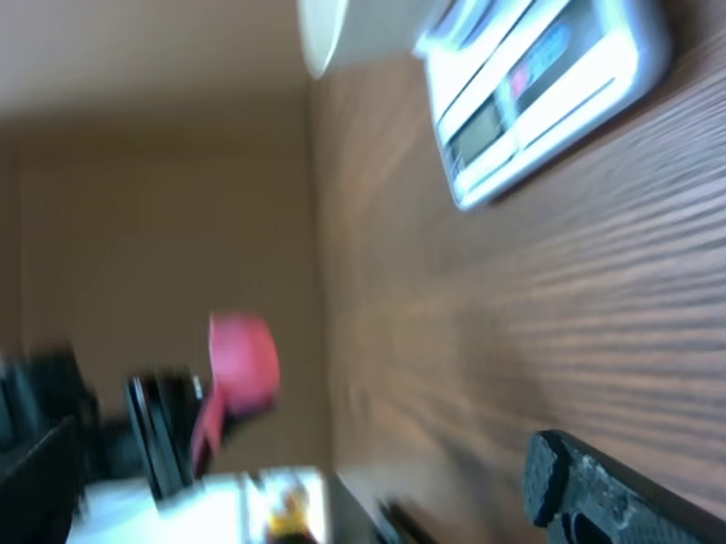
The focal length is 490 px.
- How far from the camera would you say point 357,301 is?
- 26.9 inches
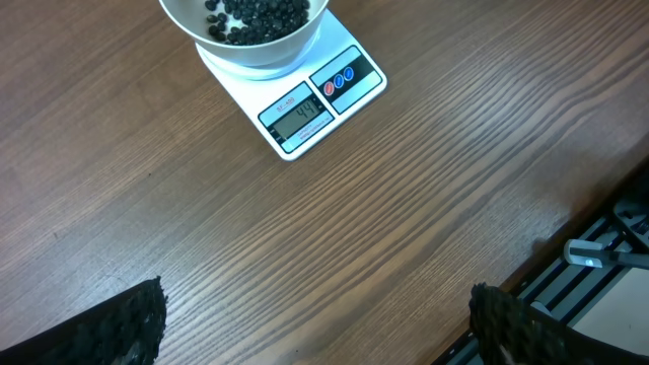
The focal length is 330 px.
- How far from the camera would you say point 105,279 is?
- 13.6 inches
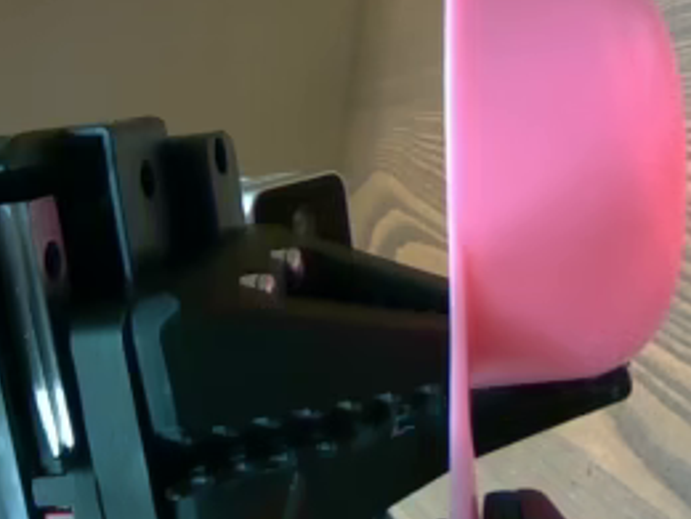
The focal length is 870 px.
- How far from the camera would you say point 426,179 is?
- 24.2 inches
